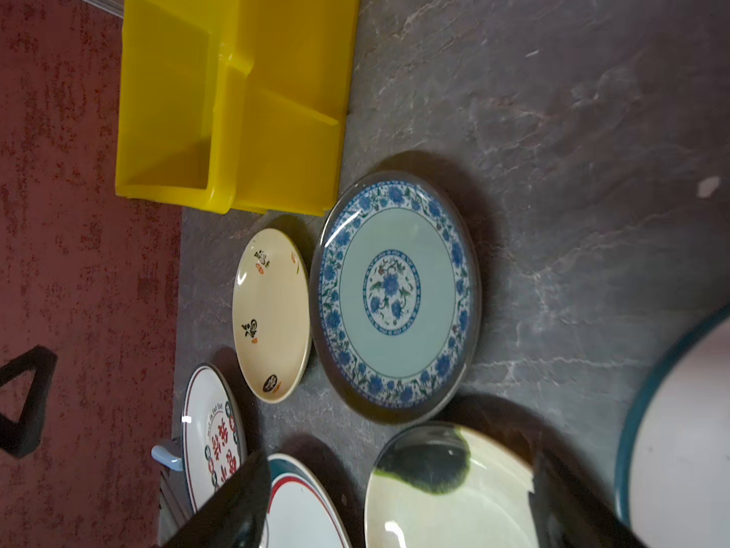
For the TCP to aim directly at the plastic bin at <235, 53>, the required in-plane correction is 8.7 cm to the left and 10.7 cm up.
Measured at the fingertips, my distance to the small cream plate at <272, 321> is 28.0 cm.
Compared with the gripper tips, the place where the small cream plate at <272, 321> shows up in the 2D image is higher.
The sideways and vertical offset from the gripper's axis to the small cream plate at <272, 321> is 12.2 cm to the left and 10.4 cm down.
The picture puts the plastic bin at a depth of 19.0 cm.
